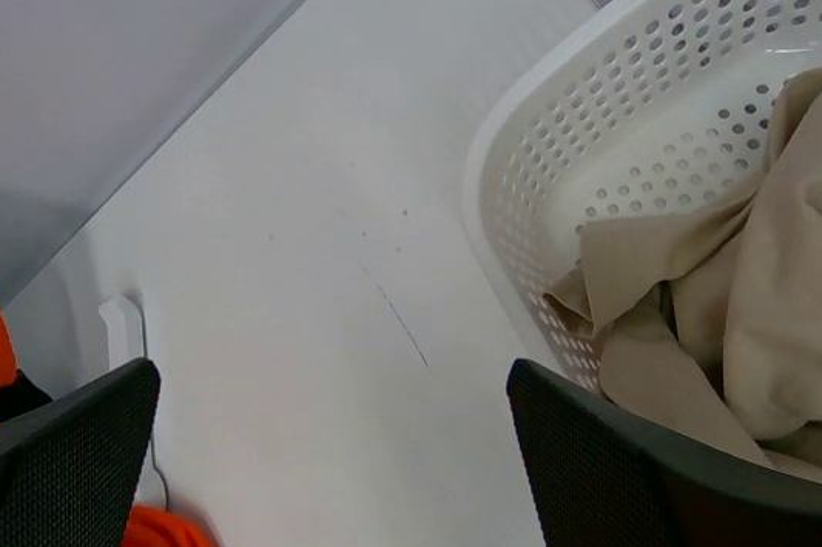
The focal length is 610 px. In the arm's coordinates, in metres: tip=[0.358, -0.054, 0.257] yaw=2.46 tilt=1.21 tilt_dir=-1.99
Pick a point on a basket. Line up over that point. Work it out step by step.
Basket: pixel (565, 153)
Spot straight below the gripper: (577, 407)
Gap right in the picture ≈ 0.014 m
Gap up in the picture ≈ 0.141 m
Picture right, in the arm's axes = (cos(yaw), sin(yaw)) = (cos(2.46), sin(2.46)) = (-0.777, 0.630)
Picture up, in the arm's axes = (-sin(yaw), cos(yaw)) = (-0.630, -0.777)
Move = gap right × picture right + gap up × picture up = 0.014 × (-0.777, 0.630) + 0.141 × (-0.630, -0.777) = (-0.100, -0.101) m
Goal = tip + move = (0.358, -0.054) + (-0.100, -0.101) = (0.258, -0.155) m
Length of the move = √((-0.100)² + (-0.101)²) = 0.142 m
Lined up already (within 0.02 m)? 0.142 ≥ 0.02, so no
